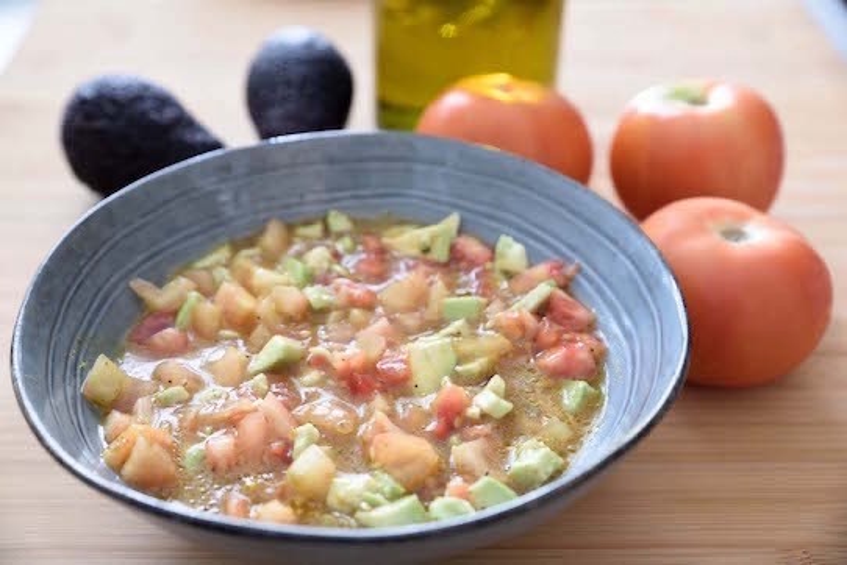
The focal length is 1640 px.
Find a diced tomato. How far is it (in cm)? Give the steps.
Pixel: (543, 275)
Edge pixels: (510, 284), (575, 267)
Size in the image = √((575 − 510)² + (284 − 267)²) = 67 px
Actual size ≈ 2.7 cm
Distance = focal length × actual size / size in the image = 1640 × 2.7 / 67 = 66.1 cm
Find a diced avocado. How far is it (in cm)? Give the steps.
Pixel: (363, 490)
Edge pixels: (327, 495), (402, 487)
Size in the image = √((402 − 327)² + (495 − 487)²) = 75 px
Actual size ≈ 2.5 cm
Distance = focal length × actual size / size in the image = 1640 × 2.5 / 75 = 54.7 cm
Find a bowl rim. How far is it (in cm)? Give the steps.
Pixel: (338, 533)
Edge pixels: (14, 392), (685, 378)
Size in the image = √((685 − 14)² + (392 − 378)²) = 671 px
Actual size ≈ 20.7 cm
Distance = focal length × actual size / size in the image = 1640 × 20.7 / 671 = 50.6 cm
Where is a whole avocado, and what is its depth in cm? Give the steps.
Pixel: (127, 131)
Edge pixels: (61, 133), (213, 135)
Size in the image = √((213 − 61)² + (135 − 133)²) = 152 px
Actual size ≈ 6.7 cm
Distance = focal length × actual size / size in the image = 1640 × 6.7 / 152 = 72.3 cm
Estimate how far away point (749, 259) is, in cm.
62.6
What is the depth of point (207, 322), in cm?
62.8
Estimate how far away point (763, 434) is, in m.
0.629
